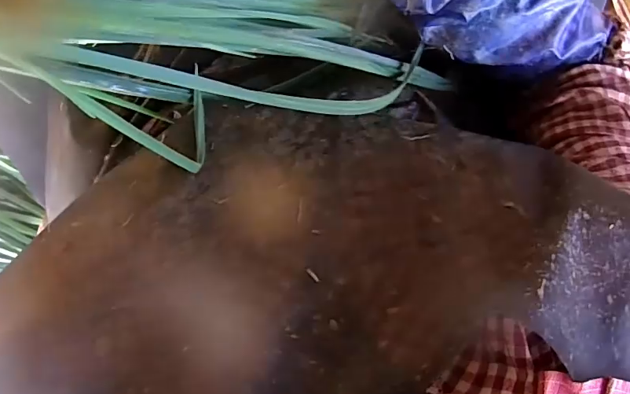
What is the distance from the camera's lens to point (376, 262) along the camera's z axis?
0.201m

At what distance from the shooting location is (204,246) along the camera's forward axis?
0.211 metres

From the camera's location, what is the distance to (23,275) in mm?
203

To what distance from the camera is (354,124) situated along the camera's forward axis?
0.253 m

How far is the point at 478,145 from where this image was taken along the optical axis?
0.765 ft

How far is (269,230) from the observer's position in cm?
21.2

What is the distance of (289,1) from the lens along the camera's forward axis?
1.024 feet

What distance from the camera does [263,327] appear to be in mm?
184

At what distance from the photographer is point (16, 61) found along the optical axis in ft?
0.622

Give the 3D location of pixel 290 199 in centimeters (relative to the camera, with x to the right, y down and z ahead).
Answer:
(-1.2, 0.1, 22.3)

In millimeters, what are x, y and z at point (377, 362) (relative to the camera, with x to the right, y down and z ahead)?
(27, 61, 175)

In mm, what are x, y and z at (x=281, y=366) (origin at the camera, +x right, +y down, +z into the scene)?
(-9, 63, 175)
